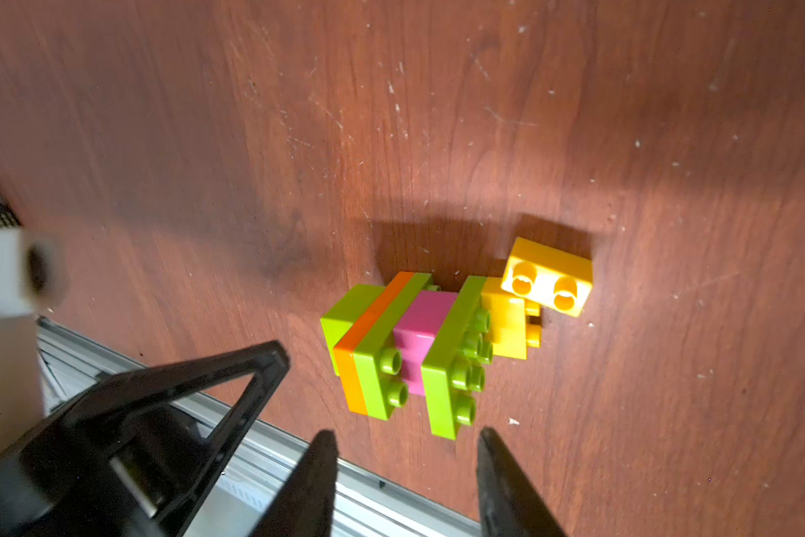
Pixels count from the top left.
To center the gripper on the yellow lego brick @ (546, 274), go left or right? Hmm, right.
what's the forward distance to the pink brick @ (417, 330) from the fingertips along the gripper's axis Still 5cm.
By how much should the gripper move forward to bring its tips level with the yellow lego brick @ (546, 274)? Roughly 5cm.
